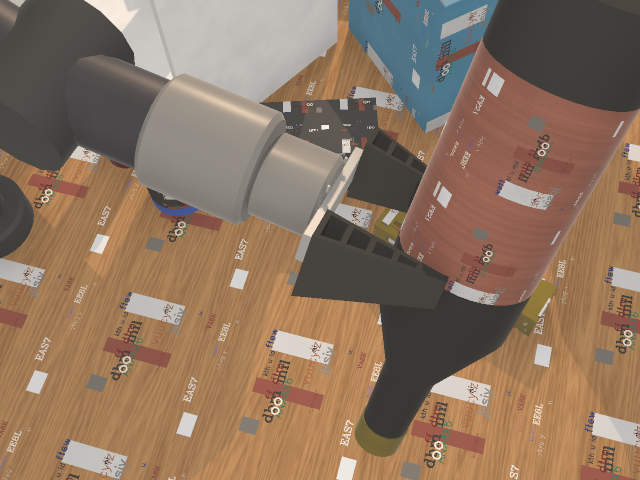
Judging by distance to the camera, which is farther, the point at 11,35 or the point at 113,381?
the point at 113,381

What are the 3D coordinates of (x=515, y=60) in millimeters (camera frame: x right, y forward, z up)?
(81, 327, 74)

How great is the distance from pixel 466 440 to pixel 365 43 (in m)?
0.46

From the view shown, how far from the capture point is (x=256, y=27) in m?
0.80

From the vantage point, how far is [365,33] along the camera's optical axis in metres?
0.90

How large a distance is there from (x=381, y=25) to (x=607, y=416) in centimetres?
45.4

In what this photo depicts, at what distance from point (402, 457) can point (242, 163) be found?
412 millimetres

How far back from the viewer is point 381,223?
77.9cm

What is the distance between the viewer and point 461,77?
81.0cm

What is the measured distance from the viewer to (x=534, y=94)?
326 mm

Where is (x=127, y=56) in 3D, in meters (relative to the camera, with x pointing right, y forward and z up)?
(-0.107, 0.439, 0.102)

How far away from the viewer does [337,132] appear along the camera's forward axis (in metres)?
0.79

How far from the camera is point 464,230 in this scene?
1.206ft

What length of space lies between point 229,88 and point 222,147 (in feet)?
1.48

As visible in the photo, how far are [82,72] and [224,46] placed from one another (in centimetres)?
38.1

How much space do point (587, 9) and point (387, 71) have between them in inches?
23.46

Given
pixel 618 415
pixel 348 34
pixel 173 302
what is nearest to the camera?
pixel 618 415

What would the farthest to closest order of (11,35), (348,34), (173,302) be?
(348,34), (173,302), (11,35)

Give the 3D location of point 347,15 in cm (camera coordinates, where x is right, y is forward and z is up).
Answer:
(3.3, 95.1, 26.9)

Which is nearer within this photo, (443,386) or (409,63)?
(443,386)

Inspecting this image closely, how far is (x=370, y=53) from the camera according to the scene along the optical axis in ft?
2.99

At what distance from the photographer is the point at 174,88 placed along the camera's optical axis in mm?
405

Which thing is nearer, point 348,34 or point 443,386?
point 443,386
